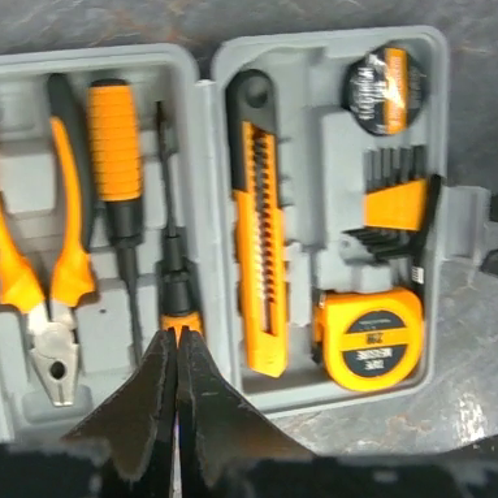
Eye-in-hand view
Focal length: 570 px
Prompt: If the camera pans left, does the tape measure leave the frame later or earlier than whatever is at the centre right now?
Response: earlier

Prompt: Assuming grippers parked at each side edge of the image and the closer one picks things up, will the right gripper pick up the tape measure?
Response: yes

